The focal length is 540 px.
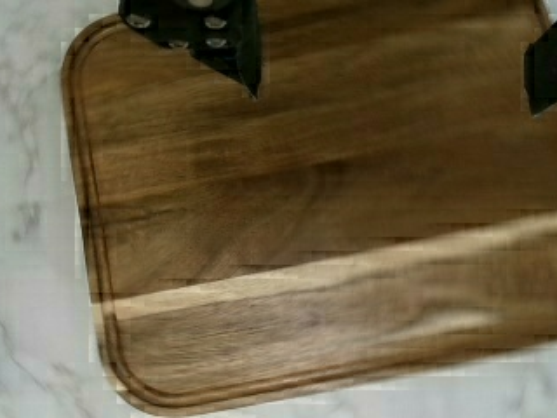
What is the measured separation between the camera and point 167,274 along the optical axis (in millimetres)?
395

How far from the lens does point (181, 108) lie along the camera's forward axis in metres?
0.416

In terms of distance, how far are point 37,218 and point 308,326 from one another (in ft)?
0.726

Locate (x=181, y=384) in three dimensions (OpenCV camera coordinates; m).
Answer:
(-0.068, 0.124, 0.383)

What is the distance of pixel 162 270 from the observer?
39.5 centimetres

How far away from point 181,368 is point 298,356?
84 mm

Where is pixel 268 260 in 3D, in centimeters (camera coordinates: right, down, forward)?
(-0.7, 3.8, 39.8)

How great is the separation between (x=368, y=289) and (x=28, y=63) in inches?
12.55

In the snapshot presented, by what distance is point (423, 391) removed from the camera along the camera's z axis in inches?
15.83

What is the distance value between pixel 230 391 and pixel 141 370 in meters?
0.064

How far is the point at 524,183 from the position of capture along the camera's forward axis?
41.1 cm

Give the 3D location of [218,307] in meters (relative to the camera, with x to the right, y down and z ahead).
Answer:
(-0.044, 0.072, 0.392)

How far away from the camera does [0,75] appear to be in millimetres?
427

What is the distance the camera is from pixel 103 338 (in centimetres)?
38.5

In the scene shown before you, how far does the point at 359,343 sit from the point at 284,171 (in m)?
0.140

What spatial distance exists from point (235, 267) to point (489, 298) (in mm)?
191

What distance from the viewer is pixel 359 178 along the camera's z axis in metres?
0.410

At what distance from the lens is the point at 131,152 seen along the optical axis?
410 mm
